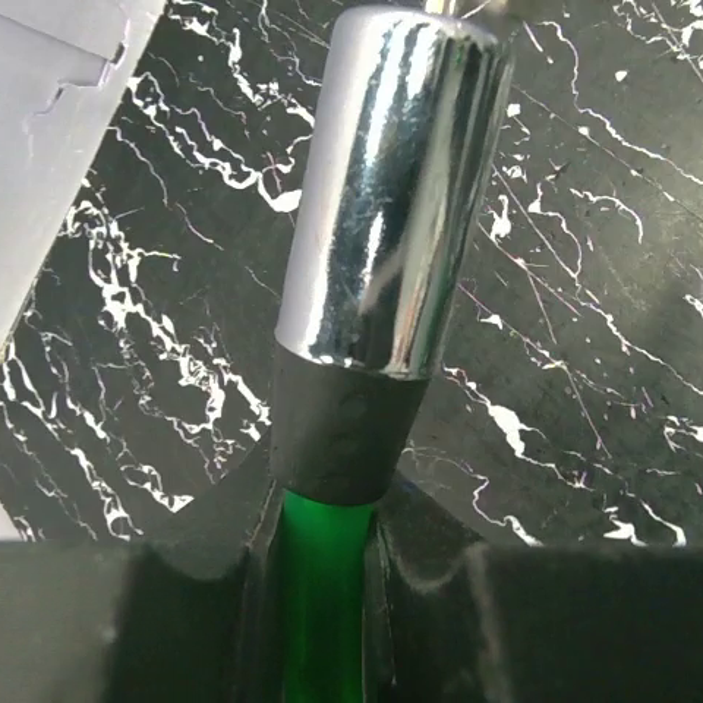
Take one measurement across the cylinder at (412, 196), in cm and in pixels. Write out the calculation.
True size ≈ 2.1 cm
Endpoints: (307, 174), (474, 210)
Apparent size = √((474 − 307)² + (210 − 174)²) = 171 px
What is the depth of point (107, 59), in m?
0.46
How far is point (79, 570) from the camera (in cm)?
3.3
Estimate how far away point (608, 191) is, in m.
0.34
